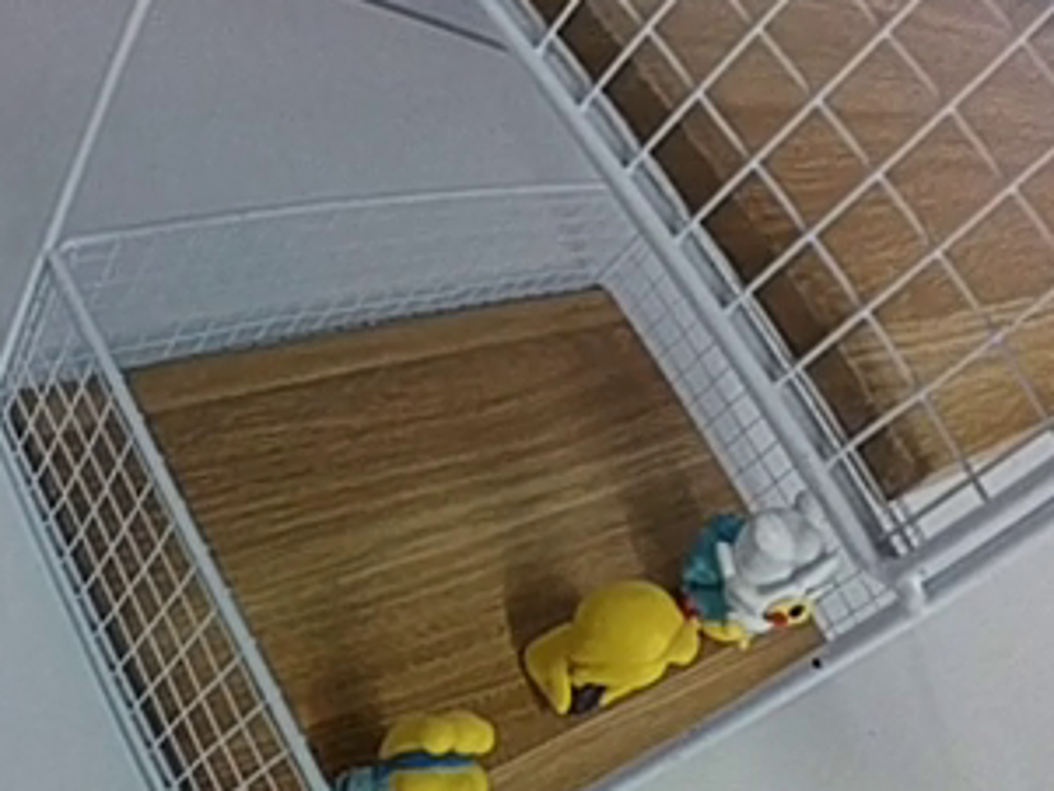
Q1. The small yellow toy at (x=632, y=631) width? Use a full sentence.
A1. From the image, the width of the small yellow toy at (x=632, y=631) is estimated at 33mm.

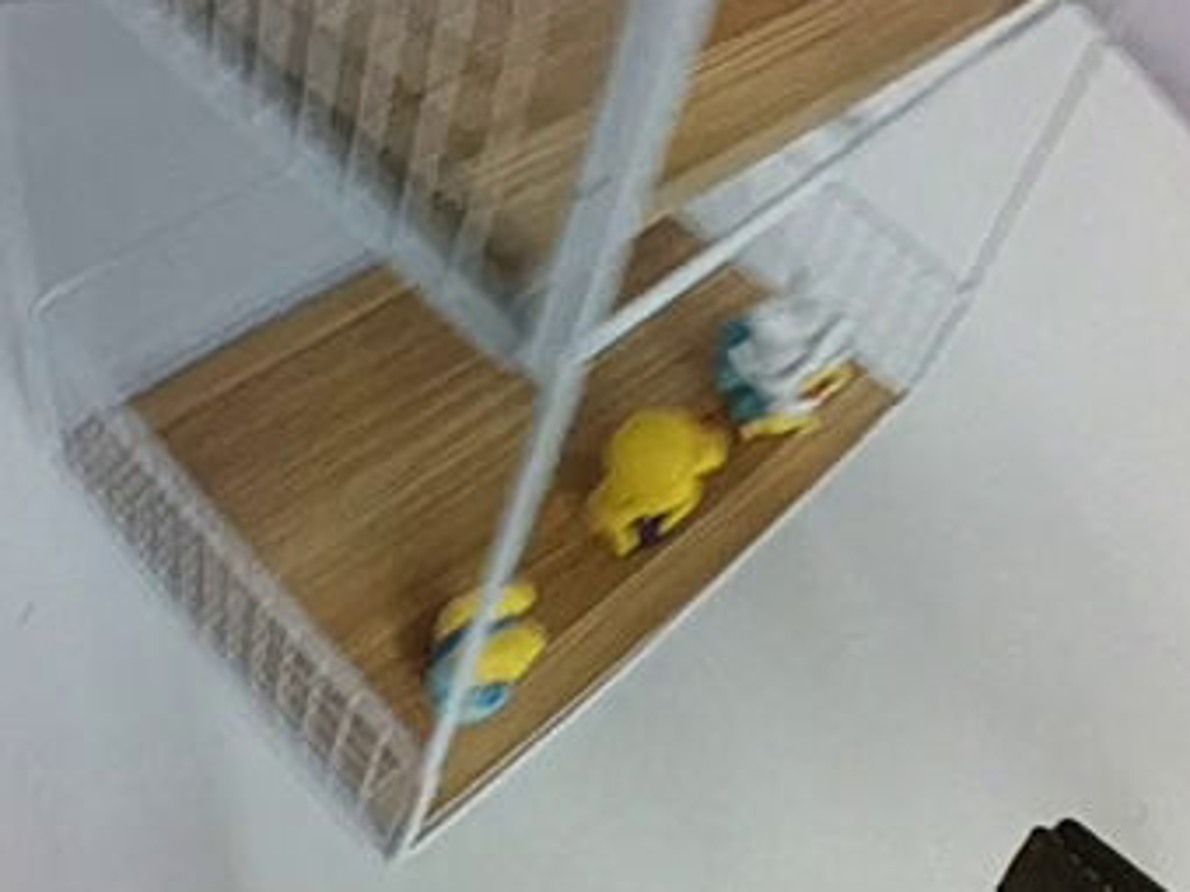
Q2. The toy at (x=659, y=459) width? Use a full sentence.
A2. From the image, the width of the toy at (x=659, y=459) is estimated at 37mm.

